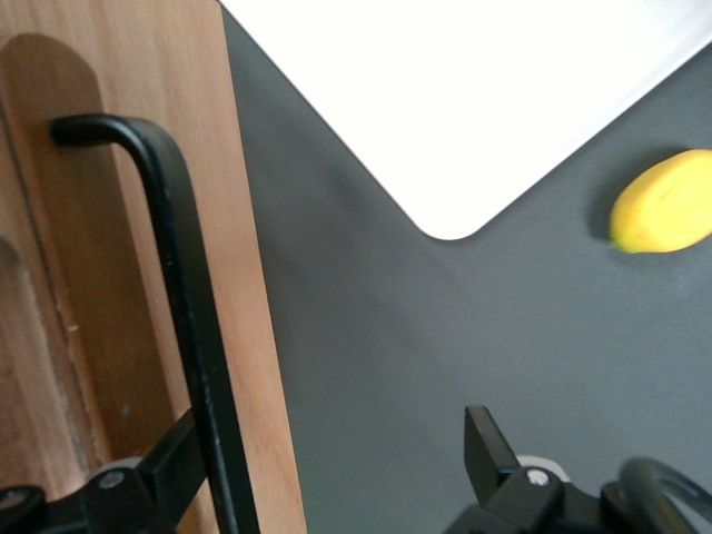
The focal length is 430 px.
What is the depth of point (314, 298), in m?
0.413
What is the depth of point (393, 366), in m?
0.411
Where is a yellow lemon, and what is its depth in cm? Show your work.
Position in the image: (661, 214)
Edges: (660, 162), (660, 251)
Size in pixels = 251 − 162 = 89 px
Physical size ≈ 6.2 cm
Distance from the camera = focal length × physical size ÷ size in pixels = 430 × 6.2 ÷ 89 = 30.0 cm
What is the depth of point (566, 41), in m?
0.309
